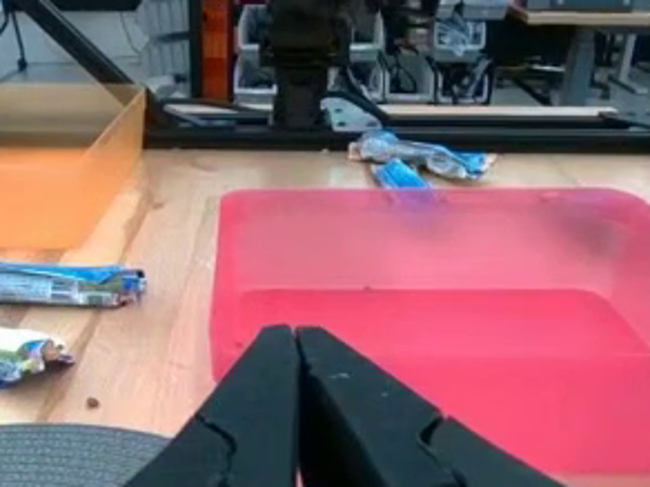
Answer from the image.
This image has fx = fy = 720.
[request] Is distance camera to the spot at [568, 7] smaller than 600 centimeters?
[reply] yes
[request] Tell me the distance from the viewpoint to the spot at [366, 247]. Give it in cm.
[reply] roughly 47 centimeters
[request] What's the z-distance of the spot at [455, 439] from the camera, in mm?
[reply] roughly 72 millimeters
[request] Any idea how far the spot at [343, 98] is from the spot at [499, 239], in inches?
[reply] roughly 15 inches
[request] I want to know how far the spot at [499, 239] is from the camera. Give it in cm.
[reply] roughly 47 centimeters
